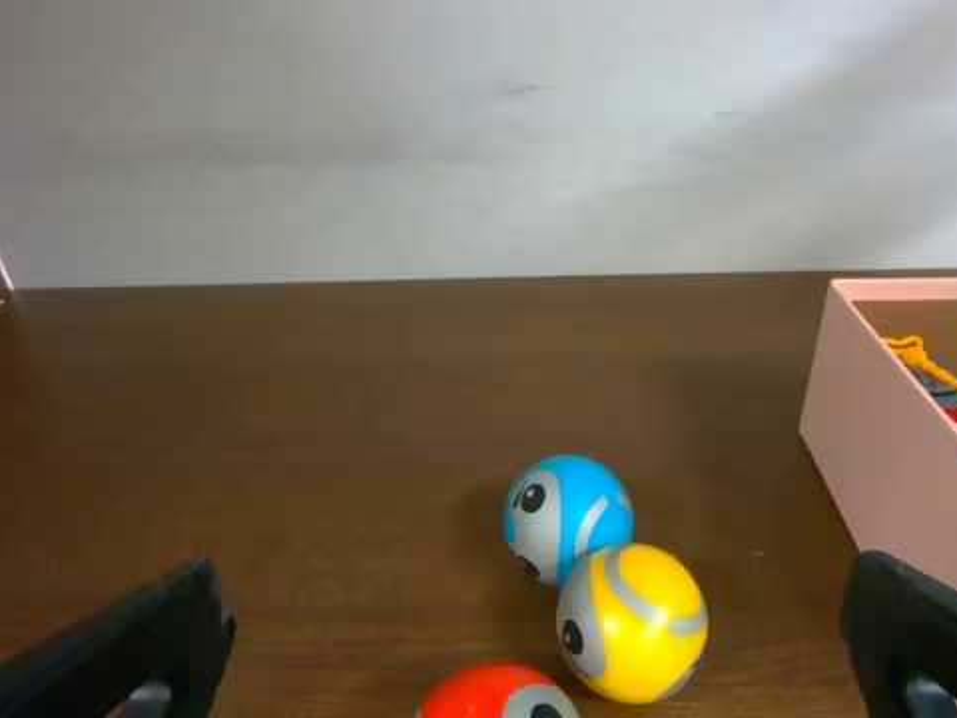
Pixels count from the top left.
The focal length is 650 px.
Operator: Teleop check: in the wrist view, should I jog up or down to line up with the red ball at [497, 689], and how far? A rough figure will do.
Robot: down: 0.11 meters
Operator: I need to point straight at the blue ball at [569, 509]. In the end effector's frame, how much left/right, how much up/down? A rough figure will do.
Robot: right: 0.01 meters, down: 0.11 meters
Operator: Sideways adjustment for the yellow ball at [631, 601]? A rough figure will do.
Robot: right: 0.03 meters
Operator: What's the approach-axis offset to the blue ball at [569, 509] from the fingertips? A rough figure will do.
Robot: 0.15 meters
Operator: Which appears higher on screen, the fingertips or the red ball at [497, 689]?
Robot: the fingertips
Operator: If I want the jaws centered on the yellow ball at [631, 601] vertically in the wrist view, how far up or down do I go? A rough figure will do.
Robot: down: 0.11 meters
